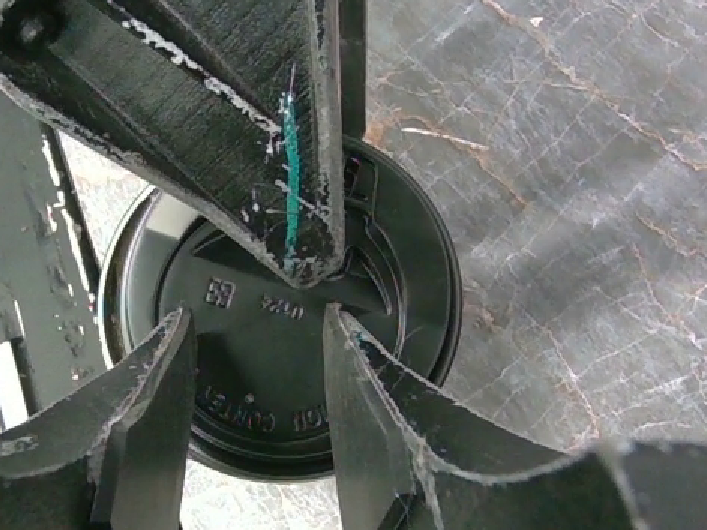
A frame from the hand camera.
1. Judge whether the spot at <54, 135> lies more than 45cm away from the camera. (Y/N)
N
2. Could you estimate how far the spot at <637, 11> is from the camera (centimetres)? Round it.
Somewhere near 26cm.
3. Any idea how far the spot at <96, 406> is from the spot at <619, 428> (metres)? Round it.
My estimate is 0.19m.
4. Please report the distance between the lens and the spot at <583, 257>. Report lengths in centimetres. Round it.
25cm, roughly.
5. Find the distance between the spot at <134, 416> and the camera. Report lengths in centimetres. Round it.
Close to 8cm.
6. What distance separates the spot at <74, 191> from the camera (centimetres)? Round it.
30cm.
